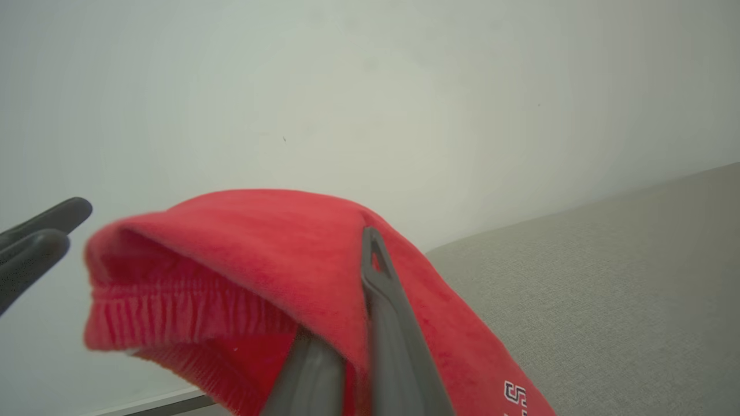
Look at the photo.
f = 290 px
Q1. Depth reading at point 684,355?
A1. Approx. 22.3 cm.

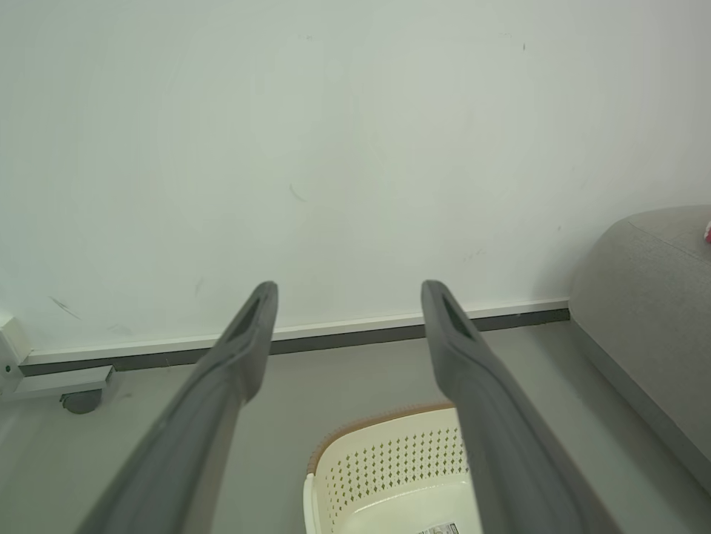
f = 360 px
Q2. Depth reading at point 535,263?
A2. Approx. 79.5 cm.

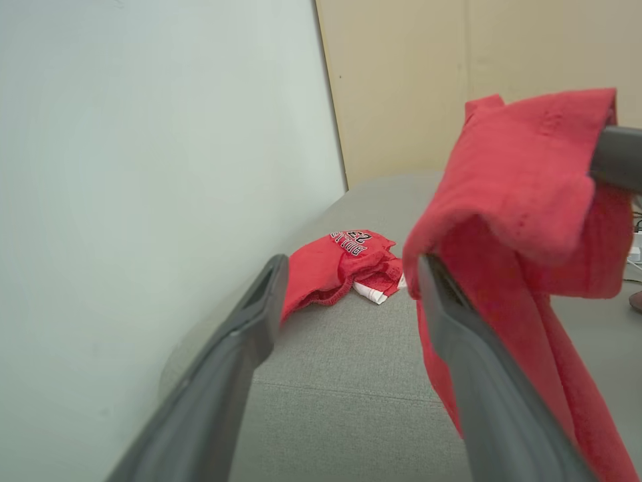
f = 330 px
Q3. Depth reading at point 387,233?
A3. Approx. 66.4 cm.

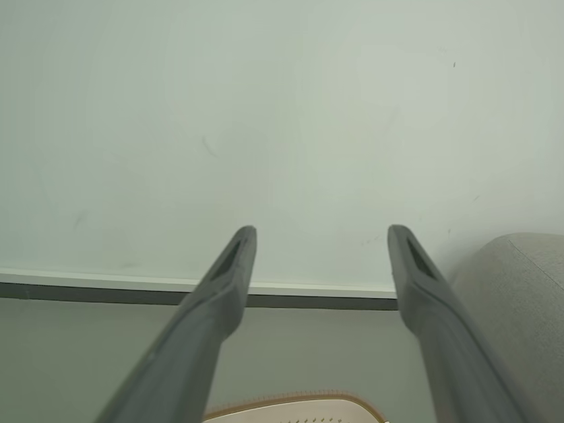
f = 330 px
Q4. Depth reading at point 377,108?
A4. Approx. 54.8 cm.

